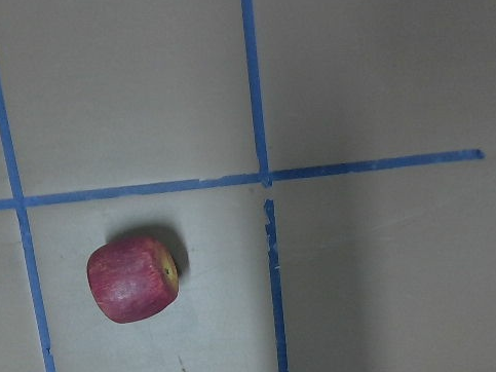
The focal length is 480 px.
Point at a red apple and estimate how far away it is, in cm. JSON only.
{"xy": [131, 271], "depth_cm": 40.8}
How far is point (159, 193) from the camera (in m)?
0.459
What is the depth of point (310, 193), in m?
0.457
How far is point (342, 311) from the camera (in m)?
0.481
